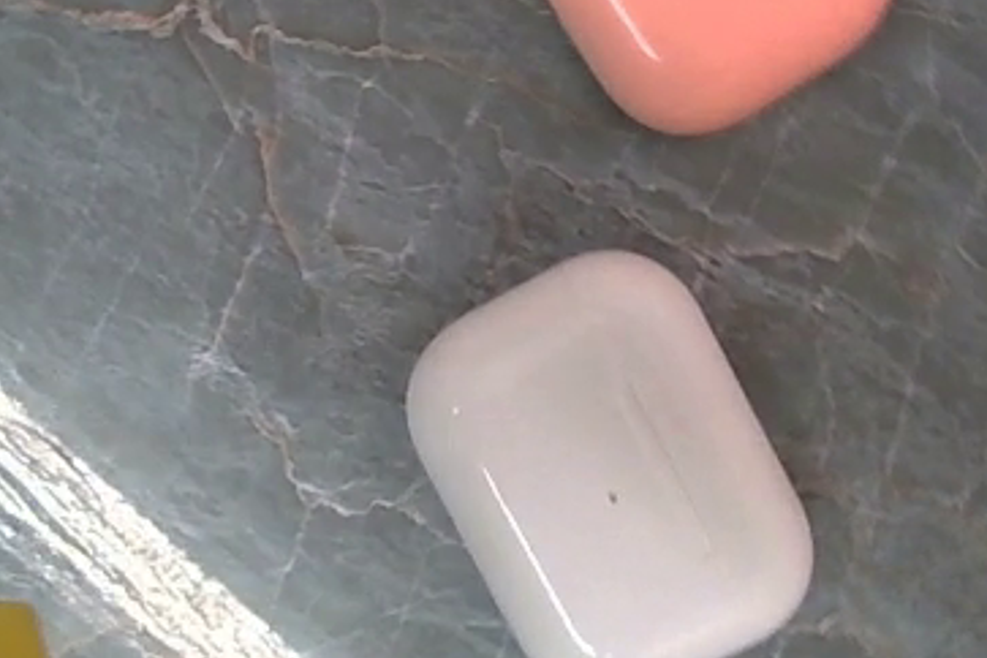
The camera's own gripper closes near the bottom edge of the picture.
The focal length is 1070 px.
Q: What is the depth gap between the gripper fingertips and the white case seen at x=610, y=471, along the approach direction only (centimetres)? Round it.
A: Around 5 centimetres forward.
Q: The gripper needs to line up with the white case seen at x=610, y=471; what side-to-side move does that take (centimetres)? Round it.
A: 1 centimetre right or so.
